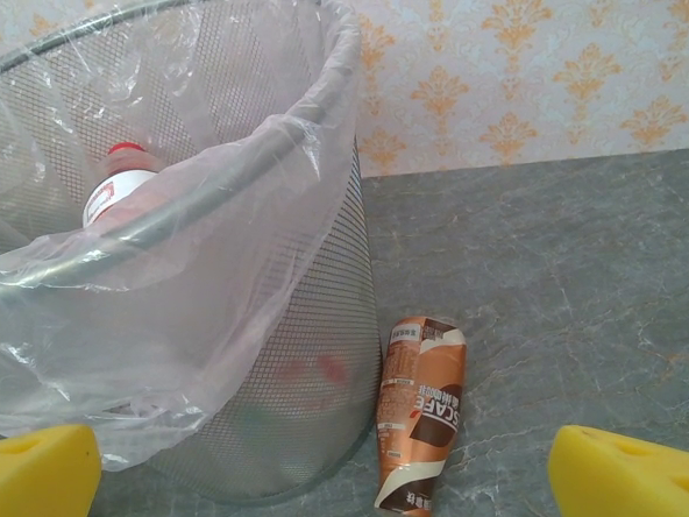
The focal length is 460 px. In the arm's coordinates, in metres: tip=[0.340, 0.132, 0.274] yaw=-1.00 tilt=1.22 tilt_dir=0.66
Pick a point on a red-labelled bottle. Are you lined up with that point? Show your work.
Red-labelled bottle: pixel (127, 179)
Going straight down, the gripper lands: below the picture
Error right in the picture ≈ -0.119 m
Error up in the picture ≈ 0.174 m
Picture right, in the arm's axes = (cos(yaw), sin(yaw)) = (cos(-1.00), sin(-1.00)) = (0.540, -0.841)
Picture up, in the arm's axes = (-sin(yaw), cos(yaw)) = (0.841, 0.540)
Move = error right * picture right + error up * picture up = -0.119 * (0.540, -0.841) + 0.174 * (0.841, 0.540) = (0.082, 0.194) m
Goal = tip + move = (0.340, 0.132) + (0.082, 0.194) = (0.422, 0.326) m
Length of the move = sqrt(0.082^2 + 0.194^2) = 0.211 m
Lined up (within 0.02 m)? 0.211 >= 0.02, so no
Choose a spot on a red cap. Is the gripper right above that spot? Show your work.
Red cap: pixel (125, 144)
Going straight down, the gripper lands: below the picture
Error right in the picture ≈ -0.165 m
Error up in the picture ≈ 0.264 m
Picture right, in the arm's axes = (cos(yaw), sin(yaw)) = (cos(-1.00), sin(-1.00)) = (0.540, -0.841)
Picture up, in the arm's axes = (-sin(yaw), cos(yaw)) = (0.841, 0.540)
Move = error right * picture right + error up * picture up = -0.165 * (0.540, -0.841) + 0.264 * (0.841, 0.540) = (0.133, 0.281) m
Goal = tip + move = (0.340, 0.132) + (0.133, 0.281) = (0.473, 0.413) m
Length of the move = sqrt(0.133^2 + 0.281^2) = 0.311 m
Lined up (within 0.02 m)? 0.311 >= 0.02, so no
